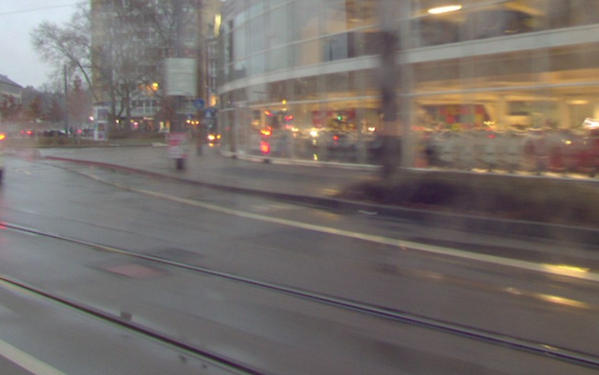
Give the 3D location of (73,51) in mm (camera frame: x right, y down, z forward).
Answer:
(-27309, -16025, 76882)

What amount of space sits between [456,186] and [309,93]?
15221mm

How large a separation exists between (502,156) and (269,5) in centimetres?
1160

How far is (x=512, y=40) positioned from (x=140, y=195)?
350 inches

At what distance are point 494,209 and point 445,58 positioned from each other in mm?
8163

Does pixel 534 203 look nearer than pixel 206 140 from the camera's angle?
Yes

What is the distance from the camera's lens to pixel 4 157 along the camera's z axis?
58.0ft

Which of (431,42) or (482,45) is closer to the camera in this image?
(482,45)

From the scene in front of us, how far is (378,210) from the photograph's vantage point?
34.8 ft

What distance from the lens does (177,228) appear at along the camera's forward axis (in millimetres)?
22228

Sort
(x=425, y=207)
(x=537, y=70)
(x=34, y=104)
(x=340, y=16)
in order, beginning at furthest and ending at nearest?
1. (x=34, y=104)
2. (x=340, y=16)
3. (x=537, y=70)
4. (x=425, y=207)

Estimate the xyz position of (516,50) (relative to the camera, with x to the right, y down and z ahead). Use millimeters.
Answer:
(5198, -3154, 14485)

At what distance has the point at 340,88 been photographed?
22.5 m

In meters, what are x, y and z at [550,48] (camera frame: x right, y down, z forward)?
(5.64, -3.00, 13.51)

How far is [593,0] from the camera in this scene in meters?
12.8

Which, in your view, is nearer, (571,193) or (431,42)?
(571,193)

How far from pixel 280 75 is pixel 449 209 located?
13.8 m

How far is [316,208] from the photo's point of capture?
11.1 metres

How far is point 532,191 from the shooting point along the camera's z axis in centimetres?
867

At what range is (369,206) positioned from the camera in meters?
10.9

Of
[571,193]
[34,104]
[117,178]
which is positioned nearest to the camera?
[571,193]

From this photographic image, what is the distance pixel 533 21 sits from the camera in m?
13.5

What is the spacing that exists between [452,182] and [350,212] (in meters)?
1.94
